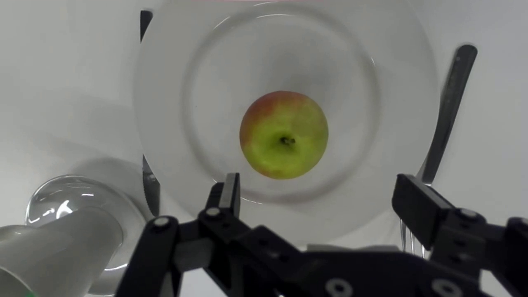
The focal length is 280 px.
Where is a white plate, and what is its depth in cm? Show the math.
Location: (165, 82)
Edge pixels: (136, 122), (436, 122)
Size in the image = 436 − 136 = 300 px
Real size ≈ 26.7 cm
Depth = focal length × real size / size in the image = 280 × 26.7 / 300 = 24.9 cm
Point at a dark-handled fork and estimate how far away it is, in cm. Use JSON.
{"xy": [450, 107], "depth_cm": 24.5}
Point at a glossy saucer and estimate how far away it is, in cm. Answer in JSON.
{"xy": [53, 202], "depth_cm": 29.7}
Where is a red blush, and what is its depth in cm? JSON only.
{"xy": [263, 107], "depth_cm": 19.9}
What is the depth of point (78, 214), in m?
0.284
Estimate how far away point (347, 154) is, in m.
0.262
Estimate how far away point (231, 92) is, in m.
0.263
